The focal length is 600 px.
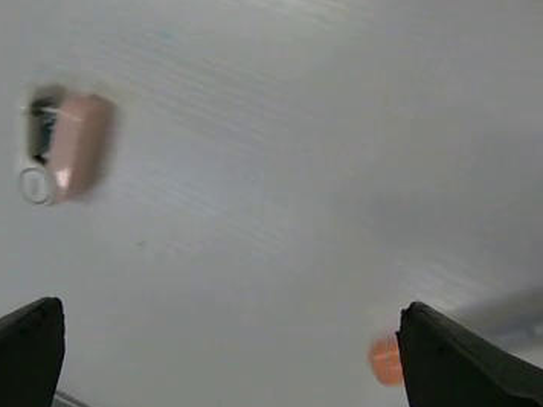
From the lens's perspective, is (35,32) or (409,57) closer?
(409,57)

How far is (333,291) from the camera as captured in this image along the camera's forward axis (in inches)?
12.71

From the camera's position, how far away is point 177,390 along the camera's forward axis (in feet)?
1.232

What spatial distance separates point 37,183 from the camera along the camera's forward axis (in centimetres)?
32.9

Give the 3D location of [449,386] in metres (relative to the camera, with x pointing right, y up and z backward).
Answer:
(0.033, -0.034, -0.110)

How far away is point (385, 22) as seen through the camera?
277mm

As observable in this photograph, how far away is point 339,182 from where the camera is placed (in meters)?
0.305

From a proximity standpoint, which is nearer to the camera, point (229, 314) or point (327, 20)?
point (327, 20)

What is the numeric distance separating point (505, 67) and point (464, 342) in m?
0.189

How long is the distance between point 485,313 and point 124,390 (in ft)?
0.770

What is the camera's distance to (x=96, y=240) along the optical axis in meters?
0.359

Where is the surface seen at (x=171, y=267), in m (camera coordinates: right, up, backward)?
(-0.059, -0.038, -0.349)

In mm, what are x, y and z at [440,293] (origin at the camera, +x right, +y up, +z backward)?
(86, -46, -305)

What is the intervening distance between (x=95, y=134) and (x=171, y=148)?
0.140 ft

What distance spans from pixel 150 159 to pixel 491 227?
18.2 centimetres

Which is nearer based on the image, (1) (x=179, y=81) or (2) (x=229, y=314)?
(1) (x=179, y=81)

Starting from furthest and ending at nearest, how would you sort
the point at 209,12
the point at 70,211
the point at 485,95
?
the point at 70,211 > the point at 209,12 > the point at 485,95

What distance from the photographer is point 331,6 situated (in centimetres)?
28.2

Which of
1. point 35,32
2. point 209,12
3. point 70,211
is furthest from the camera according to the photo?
point 70,211

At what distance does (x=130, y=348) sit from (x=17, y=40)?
19.6 centimetres

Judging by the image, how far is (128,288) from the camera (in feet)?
1.190

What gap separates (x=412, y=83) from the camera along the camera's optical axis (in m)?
0.281

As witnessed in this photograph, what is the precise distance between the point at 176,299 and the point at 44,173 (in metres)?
0.104
